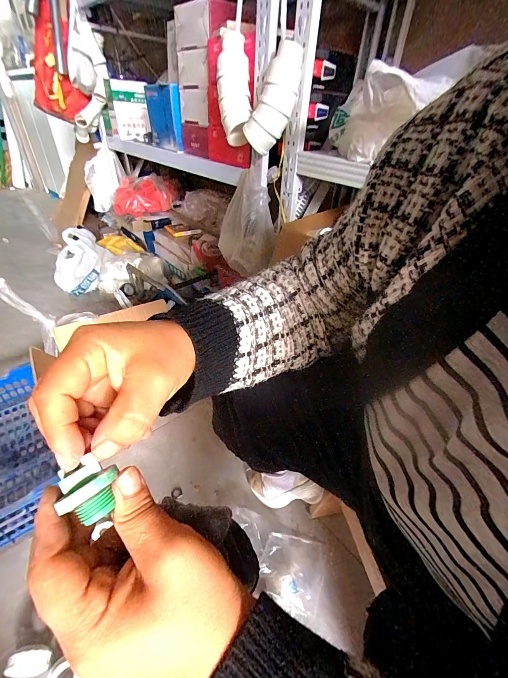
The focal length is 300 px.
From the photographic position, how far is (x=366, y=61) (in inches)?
36.38

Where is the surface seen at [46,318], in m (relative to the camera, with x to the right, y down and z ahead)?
(-0.568, -0.057, 0.812)

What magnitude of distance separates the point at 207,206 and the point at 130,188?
0.363 metres

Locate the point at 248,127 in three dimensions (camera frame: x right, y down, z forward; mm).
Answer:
(-13, -505, 707)

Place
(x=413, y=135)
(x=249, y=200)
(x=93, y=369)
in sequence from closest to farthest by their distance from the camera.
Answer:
(x=93, y=369), (x=413, y=135), (x=249, y=200)

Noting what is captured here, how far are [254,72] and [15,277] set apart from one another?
4.471 feet

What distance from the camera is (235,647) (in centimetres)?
14.0

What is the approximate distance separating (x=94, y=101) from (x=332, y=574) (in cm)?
183.3

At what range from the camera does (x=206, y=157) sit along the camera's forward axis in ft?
3.334

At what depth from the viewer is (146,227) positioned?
1.437 meters

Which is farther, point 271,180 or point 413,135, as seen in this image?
point 271,180

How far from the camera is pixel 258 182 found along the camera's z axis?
0.818 meters

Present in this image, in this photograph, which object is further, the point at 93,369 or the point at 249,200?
the point at 249,200

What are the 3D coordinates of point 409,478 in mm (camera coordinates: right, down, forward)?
(107, 96, 205)

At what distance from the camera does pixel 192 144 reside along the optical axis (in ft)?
3.323

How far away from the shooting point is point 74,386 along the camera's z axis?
0.157m

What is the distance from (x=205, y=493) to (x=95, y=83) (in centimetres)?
166.0

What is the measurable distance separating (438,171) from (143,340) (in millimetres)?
209

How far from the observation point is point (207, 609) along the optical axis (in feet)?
0.467

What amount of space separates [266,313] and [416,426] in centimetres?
15.0

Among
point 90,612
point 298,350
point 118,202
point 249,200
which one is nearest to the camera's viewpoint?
point 90,612

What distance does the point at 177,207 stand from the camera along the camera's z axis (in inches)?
59.20

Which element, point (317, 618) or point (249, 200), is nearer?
point (317, 618)
